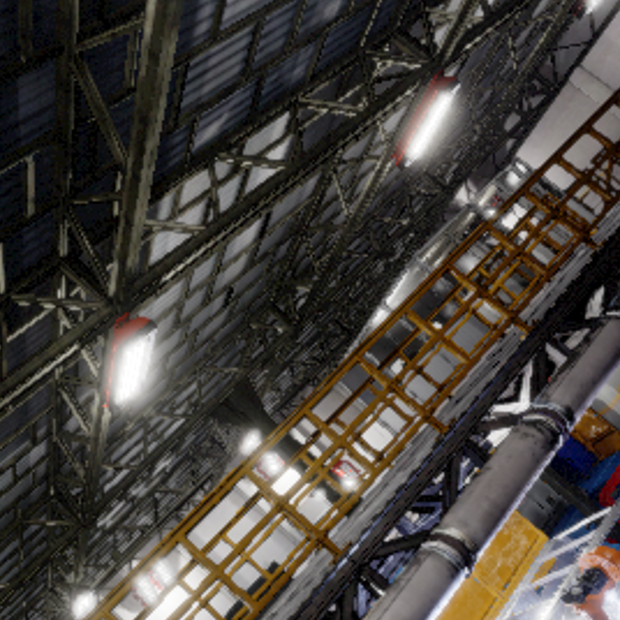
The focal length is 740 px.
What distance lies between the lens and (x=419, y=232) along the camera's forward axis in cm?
2575

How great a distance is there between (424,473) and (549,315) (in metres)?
2.97

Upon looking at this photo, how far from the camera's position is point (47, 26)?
6.88 m

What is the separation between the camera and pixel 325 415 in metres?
36.7

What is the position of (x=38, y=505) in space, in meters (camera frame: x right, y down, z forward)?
(-5.74, 4.11, 14.56)

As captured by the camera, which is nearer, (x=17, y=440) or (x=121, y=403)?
(x=121, y=403)

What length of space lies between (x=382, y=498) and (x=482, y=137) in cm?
1649

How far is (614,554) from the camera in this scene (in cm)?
756

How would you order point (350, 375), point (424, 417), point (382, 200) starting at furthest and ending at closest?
1. point (350, 375)
2. point (382, 200)
3. point (424, 417)

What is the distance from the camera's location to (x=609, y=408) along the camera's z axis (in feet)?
63.0

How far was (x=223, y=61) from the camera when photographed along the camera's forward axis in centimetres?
997

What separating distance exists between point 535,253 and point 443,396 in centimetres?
1416

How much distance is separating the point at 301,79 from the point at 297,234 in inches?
222

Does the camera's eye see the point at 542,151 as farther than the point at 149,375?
Yes

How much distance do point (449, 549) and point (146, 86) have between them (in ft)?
15.9

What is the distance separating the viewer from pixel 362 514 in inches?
362

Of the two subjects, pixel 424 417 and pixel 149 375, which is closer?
pixel 424 417

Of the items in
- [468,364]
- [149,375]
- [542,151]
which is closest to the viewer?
[468,364]

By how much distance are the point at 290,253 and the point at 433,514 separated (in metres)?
10.1

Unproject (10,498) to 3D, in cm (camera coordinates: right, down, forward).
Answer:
(-580, 362, 1329)

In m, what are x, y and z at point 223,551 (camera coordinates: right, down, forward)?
(-3.75, 10.58, 30.71)

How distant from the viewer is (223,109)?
10.8 m

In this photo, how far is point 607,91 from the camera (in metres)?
28.4
